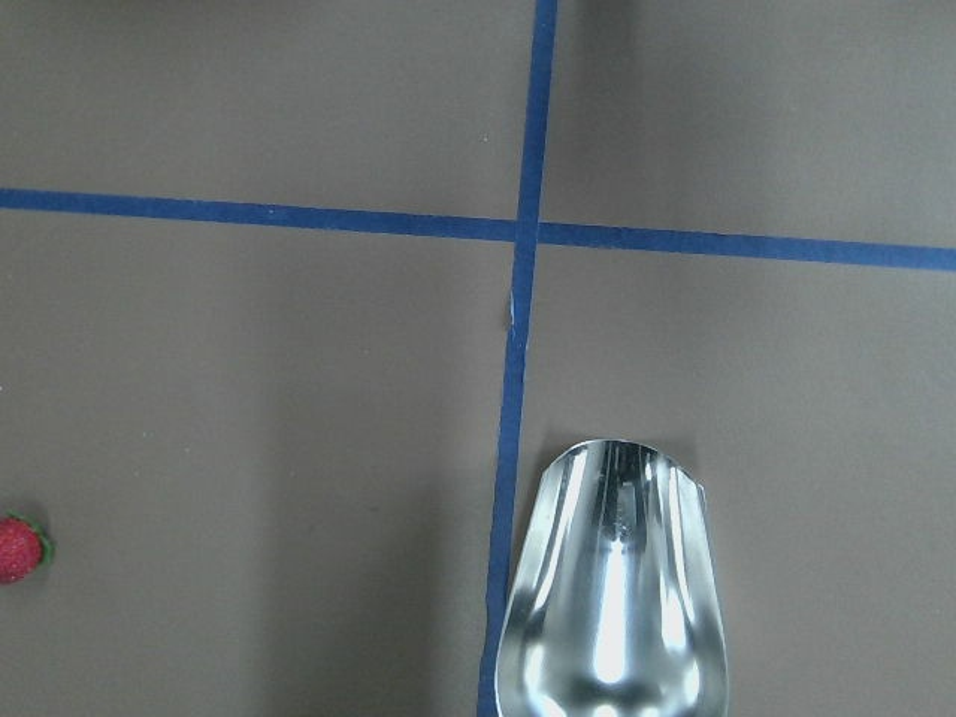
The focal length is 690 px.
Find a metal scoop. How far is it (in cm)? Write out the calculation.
Position in the image: (613, 634)
Opposite edges: (516, 578), (713, 578)
Size in the image = 713 - 516 = 197 px
Actual size: about 8.7 cm
Distance from the camera = focal length * actual size / size in the image = 690 * 8.7 / 197 = 30.5 cm
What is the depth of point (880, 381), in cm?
31.3
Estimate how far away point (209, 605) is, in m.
0.343
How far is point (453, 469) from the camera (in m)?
0.331
